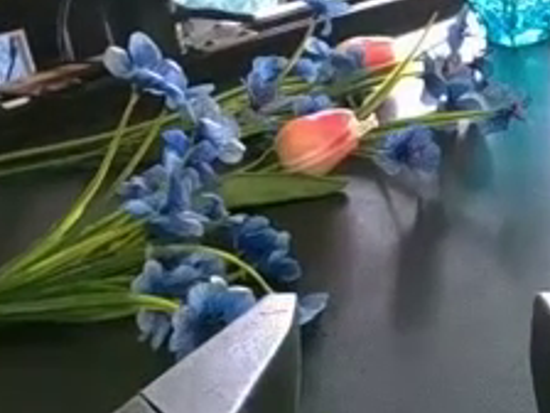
distance camera to the spot at pixel (x=190, y=372) ... 8 centimeters.
the spot at pixel (x=109, y=308) vs the spot at pixel (x=445, y=15) farther ... The spot at pixel (x=445, y=15).
distance from camera to the spot at pixel (x=141, y=411) ... 7 centimeters.
the spot at pixel (x=160, y=173) camera depth ... 37 centimeters.
depth of the spot at pixel (x=367, y=279) ... 35 centimeters.
distance camera to the spot at pixel (x=310, y=291) ... 34 centimeters.
estimated 3D distance, the spot at pixel (x=190, y=372) to the spot at pixel (x=109, y=308) ... 27 centimeters.
